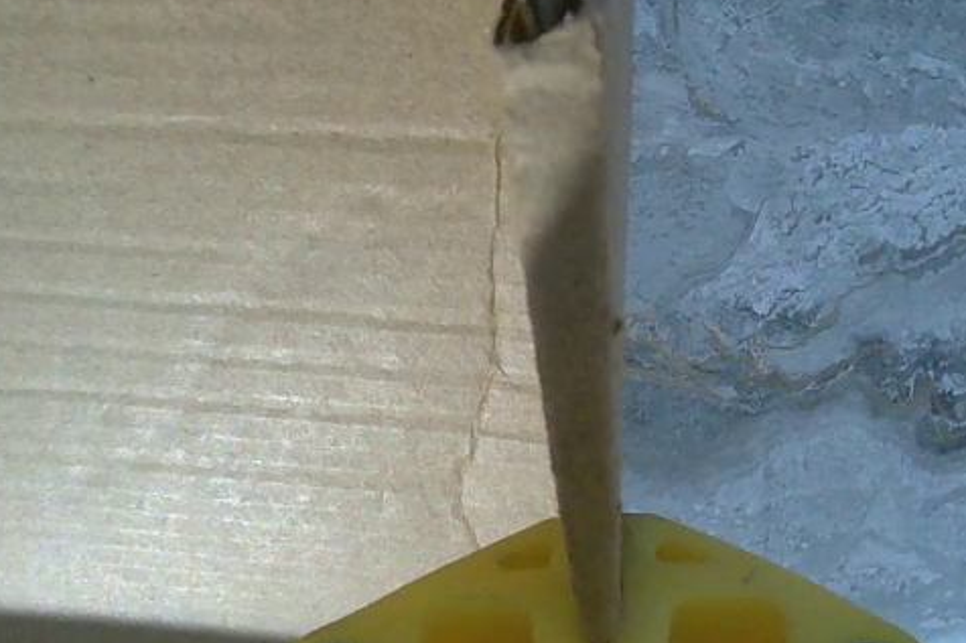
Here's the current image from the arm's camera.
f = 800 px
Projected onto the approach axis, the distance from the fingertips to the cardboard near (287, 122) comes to 3.1 in.
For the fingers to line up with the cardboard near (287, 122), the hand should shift 2.3 in left.
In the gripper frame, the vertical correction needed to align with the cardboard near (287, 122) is 1.2 in up.
